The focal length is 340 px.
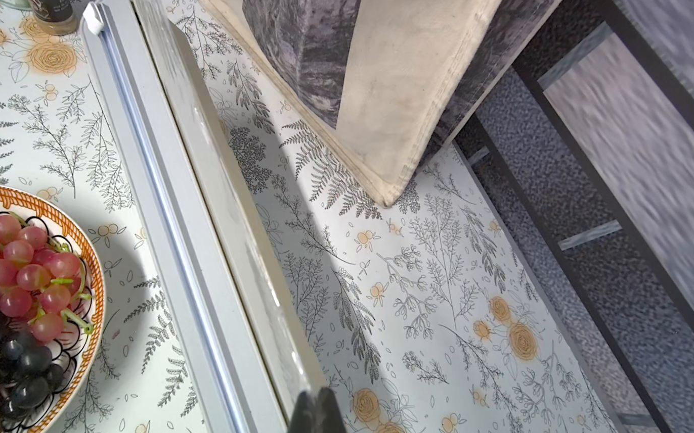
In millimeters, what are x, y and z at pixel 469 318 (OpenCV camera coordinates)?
(141, 111, 418)

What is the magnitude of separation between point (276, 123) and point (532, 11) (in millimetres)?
272

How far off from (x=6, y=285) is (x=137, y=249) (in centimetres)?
9.7

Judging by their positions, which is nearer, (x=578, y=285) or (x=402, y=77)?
(x=402, y=77)

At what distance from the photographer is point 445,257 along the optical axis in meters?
0.436

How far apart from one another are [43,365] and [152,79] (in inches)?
7.78

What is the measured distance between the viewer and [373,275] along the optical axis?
0.391m

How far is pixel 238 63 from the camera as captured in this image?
1.410 feet

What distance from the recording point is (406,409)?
349 mm

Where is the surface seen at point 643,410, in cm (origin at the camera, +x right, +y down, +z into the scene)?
(34.7, 21.4, 44.3)

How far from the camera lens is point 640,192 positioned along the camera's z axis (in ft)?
1.290

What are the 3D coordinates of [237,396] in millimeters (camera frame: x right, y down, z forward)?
(-60, 91, 178)

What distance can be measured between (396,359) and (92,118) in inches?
15.73

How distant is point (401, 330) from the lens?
0.379 meters

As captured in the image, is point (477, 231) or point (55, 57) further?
point (477, 231)

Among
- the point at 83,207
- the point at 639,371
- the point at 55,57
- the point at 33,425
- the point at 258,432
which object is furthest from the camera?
the point at 639,371

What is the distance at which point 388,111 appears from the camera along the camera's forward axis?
0.333m

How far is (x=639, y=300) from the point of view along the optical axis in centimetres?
41.9

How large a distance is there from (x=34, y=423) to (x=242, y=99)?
34.6 cm

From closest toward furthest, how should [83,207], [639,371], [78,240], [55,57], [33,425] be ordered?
[33,425], [78,240], [83,207], [55,57], [639,371]

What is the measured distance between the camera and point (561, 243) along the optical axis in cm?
46.8

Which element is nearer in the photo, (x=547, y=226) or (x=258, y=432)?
(x=258, y=432)

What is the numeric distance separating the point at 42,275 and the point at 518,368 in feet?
1.570
